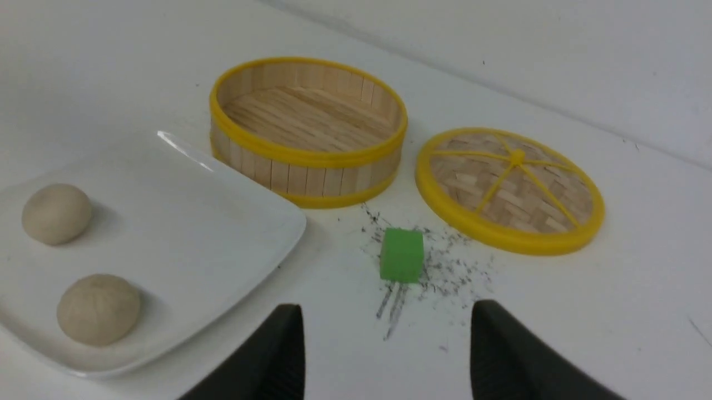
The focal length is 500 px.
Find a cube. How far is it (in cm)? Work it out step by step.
Position in the image: (401, 246)
Endpoints: (398, 281), (406, 230)
Apparent span = sqrt((406 - 398)^2 + (281 - 230)^2) = 52 px
Actual span ≈ 4.8 cm
Distance from the camera = focal length * actual span / apparent span = 500 * 4.8 / 52 = 46.2 cm
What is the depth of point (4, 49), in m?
0.686
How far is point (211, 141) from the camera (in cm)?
56.2
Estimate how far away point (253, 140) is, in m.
0.497
